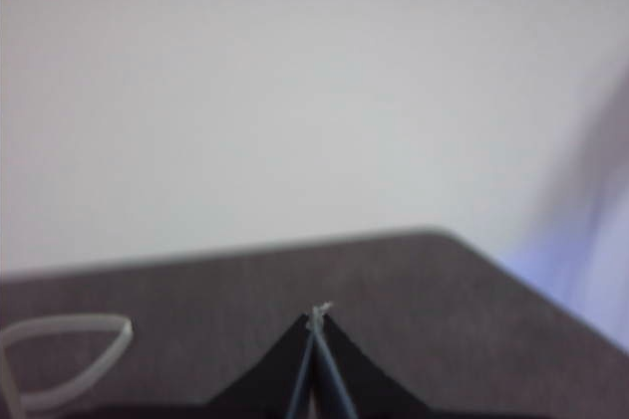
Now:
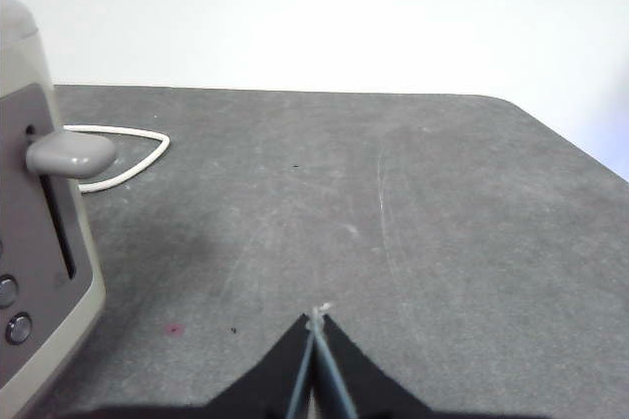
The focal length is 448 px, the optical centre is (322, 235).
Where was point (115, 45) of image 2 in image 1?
[77, 232]
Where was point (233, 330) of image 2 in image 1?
out of view
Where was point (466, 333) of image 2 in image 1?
out of view
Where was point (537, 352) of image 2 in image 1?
out of view
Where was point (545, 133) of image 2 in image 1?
[484, 262]
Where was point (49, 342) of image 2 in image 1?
out of view
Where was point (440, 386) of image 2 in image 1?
out of view
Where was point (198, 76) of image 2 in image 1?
[159, 247]
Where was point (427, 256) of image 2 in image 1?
out of view
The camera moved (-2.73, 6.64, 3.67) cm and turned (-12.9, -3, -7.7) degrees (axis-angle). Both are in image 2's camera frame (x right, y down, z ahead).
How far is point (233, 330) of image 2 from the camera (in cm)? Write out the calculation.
Match in image 1: out of view, so can't triangulate
Estimated depth ≈ 28.5 cm
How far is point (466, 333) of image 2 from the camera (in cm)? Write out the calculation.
Match in image 1: out of view, so can't triangulate
Estimated depth ≈ 29.6 cm
